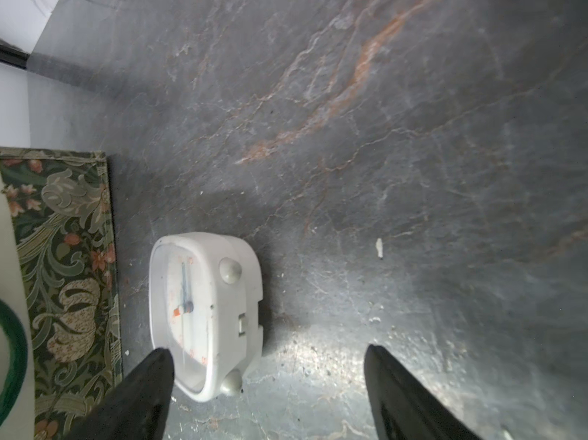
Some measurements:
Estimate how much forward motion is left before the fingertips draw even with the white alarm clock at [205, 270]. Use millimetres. 44 mm
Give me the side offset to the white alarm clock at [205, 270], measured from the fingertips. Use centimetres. 3.4 cm to the left
